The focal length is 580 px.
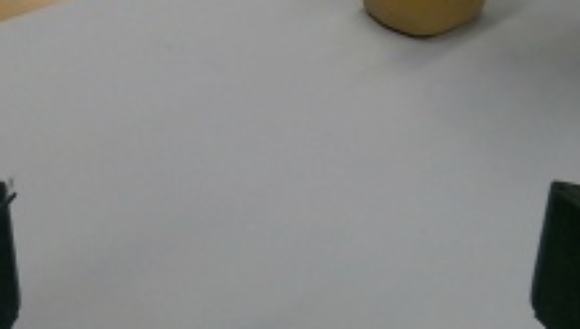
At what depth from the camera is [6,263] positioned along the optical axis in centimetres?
8.7

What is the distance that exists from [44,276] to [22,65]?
16.6 centimetres

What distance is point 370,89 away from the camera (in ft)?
1.113

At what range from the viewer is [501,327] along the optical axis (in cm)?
23.0

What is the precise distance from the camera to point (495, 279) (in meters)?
0.247

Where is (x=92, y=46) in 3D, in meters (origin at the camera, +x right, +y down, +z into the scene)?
(-0.126, -0.075, 0.358)

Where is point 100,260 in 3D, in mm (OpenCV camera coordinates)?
(-81, 41, 238)

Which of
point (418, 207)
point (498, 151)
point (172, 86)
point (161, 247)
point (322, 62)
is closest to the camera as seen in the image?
point (161, 247)

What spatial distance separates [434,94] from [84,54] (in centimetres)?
21.1

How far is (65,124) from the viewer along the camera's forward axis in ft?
0.989

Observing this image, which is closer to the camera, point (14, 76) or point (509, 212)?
point (509, 212)

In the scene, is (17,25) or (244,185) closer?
(244,185)

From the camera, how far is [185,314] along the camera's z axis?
8.77 inches

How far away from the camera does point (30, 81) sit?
1.075ft

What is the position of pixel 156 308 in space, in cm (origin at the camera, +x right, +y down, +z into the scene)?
(-5.3, 5.7, 22.3)

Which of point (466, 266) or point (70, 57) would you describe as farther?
point (70, 57)

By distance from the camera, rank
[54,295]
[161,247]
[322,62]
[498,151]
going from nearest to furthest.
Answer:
[54,295] < [161,247] < [498,151] < [322,62]

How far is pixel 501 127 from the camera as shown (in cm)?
32.1

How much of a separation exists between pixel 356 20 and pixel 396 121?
0.107 metres

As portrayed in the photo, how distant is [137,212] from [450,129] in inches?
6.59

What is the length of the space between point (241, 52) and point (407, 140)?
119 millimetres

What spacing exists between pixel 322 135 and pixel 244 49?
9.2 centimetres

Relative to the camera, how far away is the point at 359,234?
0.260 metres
